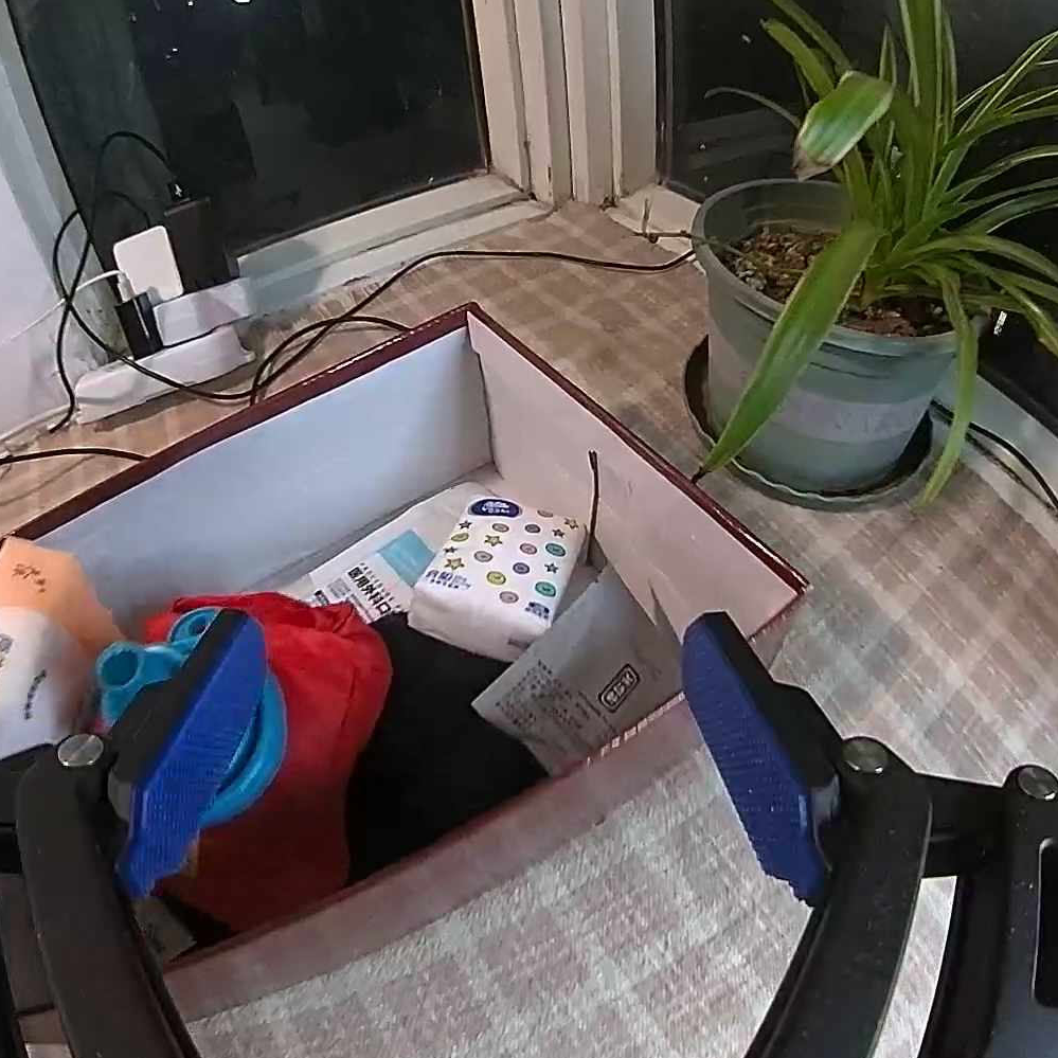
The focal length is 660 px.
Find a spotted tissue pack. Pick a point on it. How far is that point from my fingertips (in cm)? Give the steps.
Where the fingertips would meet: pixel (477, 626), depth ≈ 12.9 cm
Spotted tissue pack: pixel (506, 561), depth ≈ 24.6 cm
Forward = object depth - fingertip depth = 24.6 - 12.9 = 11.7 cm
Right of the fingertips ≈ 1.2 cm
Down from the fingertips ≈ 0.7 cm
Distance = √(forward² + right² + down²) = √(11.7² + 1.2² + 0.7²) = 11.8 cm
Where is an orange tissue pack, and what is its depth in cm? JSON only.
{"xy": [22, 641], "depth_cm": 17.6}
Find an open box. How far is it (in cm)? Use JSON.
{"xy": [745, 548], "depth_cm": 18.1}
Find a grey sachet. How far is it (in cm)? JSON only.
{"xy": [586, 684], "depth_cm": 21.7}
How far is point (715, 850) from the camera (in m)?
0.20
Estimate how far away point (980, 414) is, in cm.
30.7
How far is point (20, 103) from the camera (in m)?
0.32
